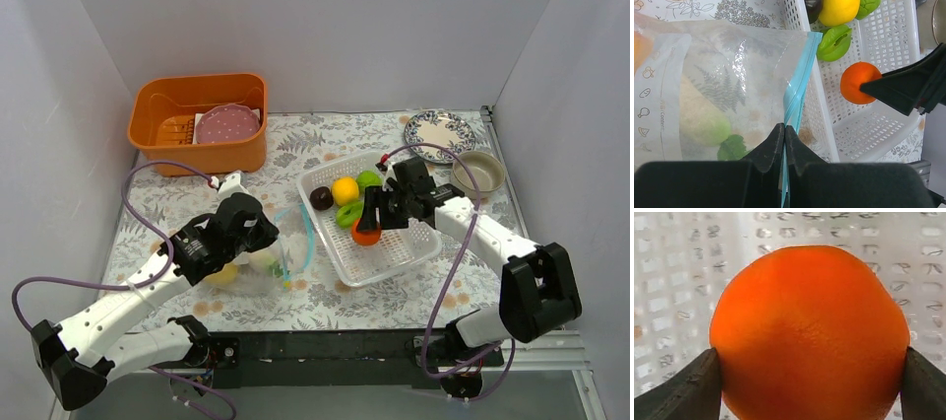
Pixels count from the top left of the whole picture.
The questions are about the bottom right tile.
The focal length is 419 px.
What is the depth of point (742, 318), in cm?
12.9
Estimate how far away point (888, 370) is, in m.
0.131
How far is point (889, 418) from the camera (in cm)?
24.5
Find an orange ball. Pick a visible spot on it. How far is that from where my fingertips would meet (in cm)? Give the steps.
Where the fingertips would meet: at (813, 359), depth ≈ 14.9 cm
Orange ball: at (809, 349), depth ≈ 12.4 cm
Forward = object depth - fingertip depth = 12.4 - 14.9 = -2.5 cm
Right of the fingertips ≈ -0.1 cm
Down from the fingertips ≈ -0.6 cm
Straight-line distance = √(forward² + right² + down²) = √((-2.5)² + (-0.1)² + (-0.6)²) = 2.6 cm
